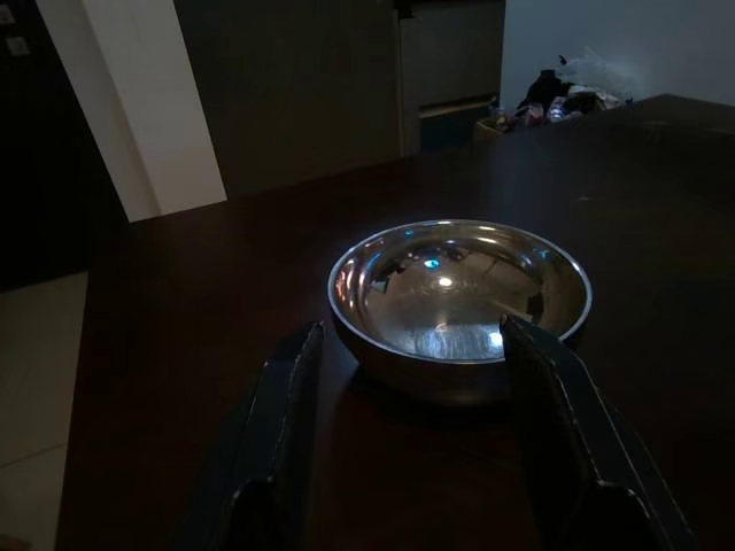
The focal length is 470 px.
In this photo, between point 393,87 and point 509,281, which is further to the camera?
point 393,87

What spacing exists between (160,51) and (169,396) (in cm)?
80.2

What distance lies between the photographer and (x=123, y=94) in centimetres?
88.5

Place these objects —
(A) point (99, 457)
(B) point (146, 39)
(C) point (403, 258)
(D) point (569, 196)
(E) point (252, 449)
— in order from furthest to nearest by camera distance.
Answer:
(B) point (146, 39) → (D) point (569, 196) → (C) point (403, 258) → (A) point (99, 457) → (E) point (252, 449)

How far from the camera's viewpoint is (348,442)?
0.264 m

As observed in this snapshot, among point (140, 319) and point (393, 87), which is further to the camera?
point (393, 87)

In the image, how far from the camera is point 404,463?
9.90 inches

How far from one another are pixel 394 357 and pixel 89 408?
0.678ft

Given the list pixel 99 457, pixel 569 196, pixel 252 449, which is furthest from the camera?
pixel 569 196

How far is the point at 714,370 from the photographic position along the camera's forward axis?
11.61 inches

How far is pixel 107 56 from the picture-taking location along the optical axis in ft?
2.800

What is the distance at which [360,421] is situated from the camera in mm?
277

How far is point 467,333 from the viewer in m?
0.299

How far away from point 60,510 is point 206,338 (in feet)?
0.454

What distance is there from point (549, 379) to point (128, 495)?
0.829 feet

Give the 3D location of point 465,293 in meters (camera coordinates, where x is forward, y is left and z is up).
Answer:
(0.327, -0.064, -0.014)

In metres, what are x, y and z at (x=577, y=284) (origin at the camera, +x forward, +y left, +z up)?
(0.292, -0.127, -0.007)

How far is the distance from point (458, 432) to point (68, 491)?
21.5 cm

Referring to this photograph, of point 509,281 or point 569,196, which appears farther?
point 569,196

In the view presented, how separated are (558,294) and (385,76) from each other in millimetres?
846

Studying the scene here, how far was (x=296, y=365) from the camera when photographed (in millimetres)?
86

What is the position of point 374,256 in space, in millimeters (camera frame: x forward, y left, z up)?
(332, -1, 12)

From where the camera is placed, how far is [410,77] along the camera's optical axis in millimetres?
1034
